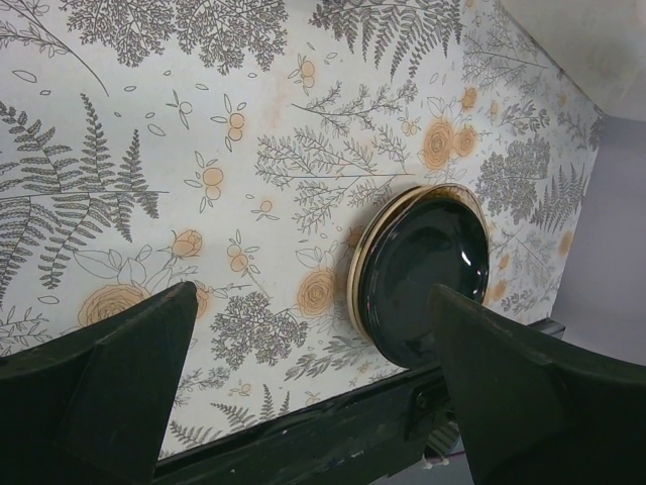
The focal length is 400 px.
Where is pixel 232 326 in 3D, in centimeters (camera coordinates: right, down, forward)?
(-5.8, 5.7, 27.8)

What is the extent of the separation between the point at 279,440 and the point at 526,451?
0.967 feet

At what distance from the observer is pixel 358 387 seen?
38.5 cm

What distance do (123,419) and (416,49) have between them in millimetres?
316

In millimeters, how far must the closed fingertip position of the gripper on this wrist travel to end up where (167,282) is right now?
127

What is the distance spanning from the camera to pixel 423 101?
32.9 centimetres

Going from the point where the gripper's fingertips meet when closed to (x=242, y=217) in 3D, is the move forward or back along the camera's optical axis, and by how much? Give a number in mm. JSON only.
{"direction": "forward", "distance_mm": 110}

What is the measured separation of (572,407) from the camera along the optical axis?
67mm

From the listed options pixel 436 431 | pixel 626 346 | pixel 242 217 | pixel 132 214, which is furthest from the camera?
pixel 626 346

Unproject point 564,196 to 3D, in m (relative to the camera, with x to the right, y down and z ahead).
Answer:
(0.345, -0.069, 0.542)

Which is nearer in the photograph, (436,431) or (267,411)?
(267,411)

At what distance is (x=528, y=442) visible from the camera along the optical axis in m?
0.08

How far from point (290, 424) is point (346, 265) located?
0.15 m

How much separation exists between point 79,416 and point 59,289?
0.515ft

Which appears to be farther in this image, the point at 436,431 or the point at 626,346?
the point at 626,346

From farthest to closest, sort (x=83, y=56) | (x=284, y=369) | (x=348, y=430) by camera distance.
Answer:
(x=348, y=430), (x=284, y=369), (x=83, y=56)

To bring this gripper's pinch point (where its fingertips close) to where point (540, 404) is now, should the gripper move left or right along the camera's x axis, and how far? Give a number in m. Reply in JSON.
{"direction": "right", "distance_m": 0.045}

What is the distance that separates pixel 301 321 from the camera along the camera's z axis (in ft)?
1.03

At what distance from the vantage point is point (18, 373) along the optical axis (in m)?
0.07

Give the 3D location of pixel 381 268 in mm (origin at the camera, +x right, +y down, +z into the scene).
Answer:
(51, 17, 310)

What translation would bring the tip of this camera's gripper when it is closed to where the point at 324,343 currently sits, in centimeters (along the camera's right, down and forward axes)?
(0.9, 6.4, 18.8)

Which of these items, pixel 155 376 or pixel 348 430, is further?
pixel 348 430

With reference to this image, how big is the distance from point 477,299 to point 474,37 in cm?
23.8

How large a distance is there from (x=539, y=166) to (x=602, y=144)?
0.18 metres

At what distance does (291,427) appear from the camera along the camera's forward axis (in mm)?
344

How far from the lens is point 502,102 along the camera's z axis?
394mm

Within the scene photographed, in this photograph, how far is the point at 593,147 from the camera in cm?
55.5
